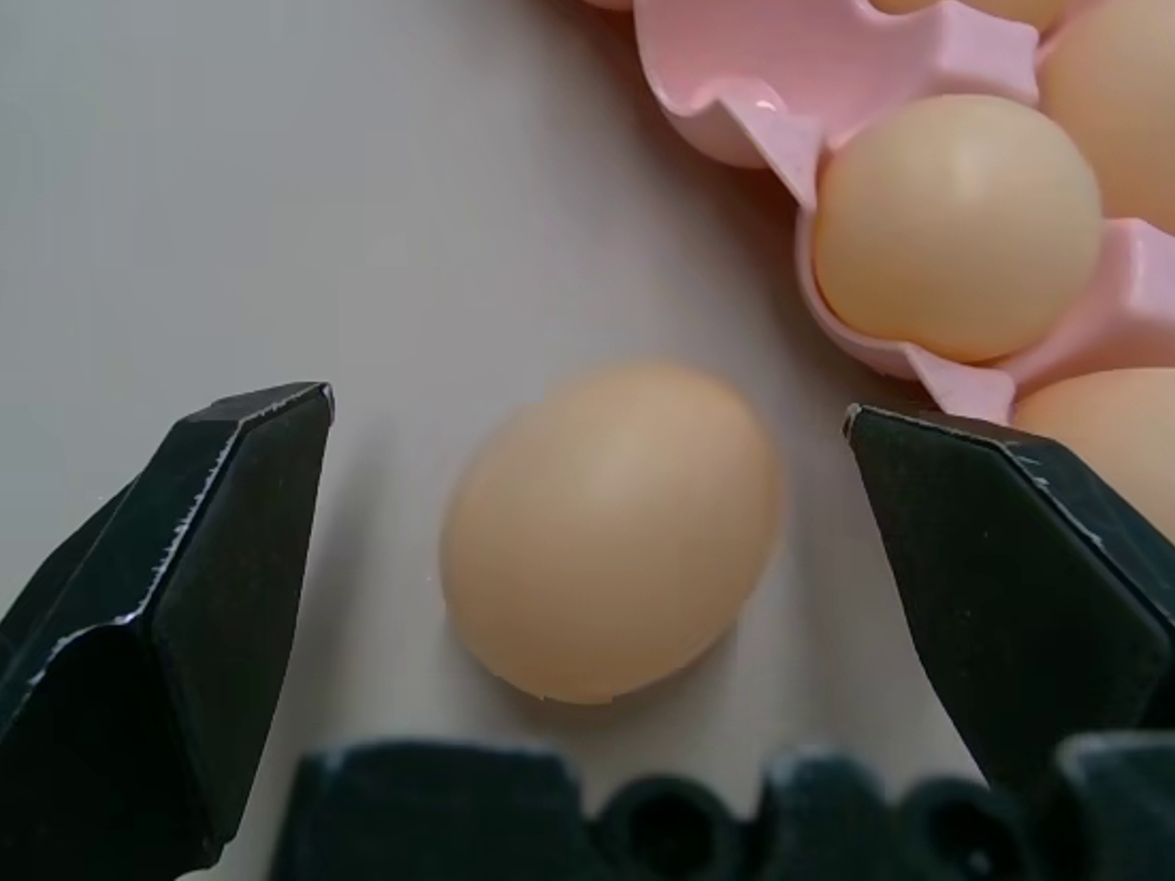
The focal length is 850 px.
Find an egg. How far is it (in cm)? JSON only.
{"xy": [613, 523], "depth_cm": 9.3}
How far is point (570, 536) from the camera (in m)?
0.09
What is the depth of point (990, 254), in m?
0.11
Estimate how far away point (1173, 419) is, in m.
0.10
